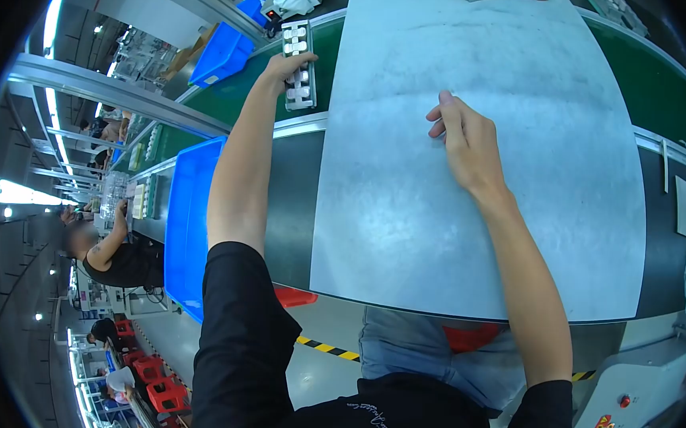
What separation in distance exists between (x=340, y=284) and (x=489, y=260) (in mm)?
218

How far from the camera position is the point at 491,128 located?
0.230 meters

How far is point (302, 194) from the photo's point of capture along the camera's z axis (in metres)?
0.454

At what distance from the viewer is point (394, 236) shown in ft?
1.086

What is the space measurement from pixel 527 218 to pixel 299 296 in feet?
3.987

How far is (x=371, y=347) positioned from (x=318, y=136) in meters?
0.469

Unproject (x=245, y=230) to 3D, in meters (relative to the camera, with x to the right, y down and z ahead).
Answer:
(-0.104, 0.017, 0.244)

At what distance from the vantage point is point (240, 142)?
0.912ft

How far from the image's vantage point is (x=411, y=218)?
0.323 metres

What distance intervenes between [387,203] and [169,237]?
2.073 ft

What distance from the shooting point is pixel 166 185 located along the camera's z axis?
86.8 centimetres

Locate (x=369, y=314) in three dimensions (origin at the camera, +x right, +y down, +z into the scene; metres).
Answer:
(0.060, 0.231, 0.529)

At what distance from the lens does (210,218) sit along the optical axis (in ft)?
0.791

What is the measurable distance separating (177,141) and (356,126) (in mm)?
1347

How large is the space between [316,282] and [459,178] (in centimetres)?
26.4

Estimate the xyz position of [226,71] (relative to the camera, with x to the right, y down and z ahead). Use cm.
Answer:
(-38.7, -47.0, 63.4)

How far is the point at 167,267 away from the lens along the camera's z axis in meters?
0.582

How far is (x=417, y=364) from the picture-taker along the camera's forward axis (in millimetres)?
424
